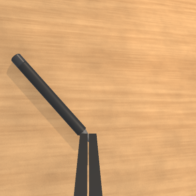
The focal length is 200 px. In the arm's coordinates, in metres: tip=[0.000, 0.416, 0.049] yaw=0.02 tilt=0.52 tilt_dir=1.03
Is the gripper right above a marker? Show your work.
Marker: at (49, 95)
Spot straight below the gripper: (70, 138)
Offset right in the picture ≈ -0.027 m
Offset up in the picture ≈ 0.045 m
Picture right, in the arm's axes = (cos(yaw), sin(yaw)) = (cos(0.02), sin(0.02)) = (1.000, 0.020)
Picture up, in the arm's axes = (-sin(yaw), cos(yaw)) = (-0.020, 1.000)
Move = offset right × picture right + offset up × picture up = -0.027 × (1.000, 0.020) + 0.045 × (-0.020, 1.000) = (-0.028, 0.044) m
Target = tip + move = (0.000, 0.416) + (-0.028, 0.044) = (-0.028, 0.460) m
Distance to move = √((-0.028)² + 0.044²) = 0.052 m
Lined up (within 0.02 m)? 0.052 ≥ 0.02, so no
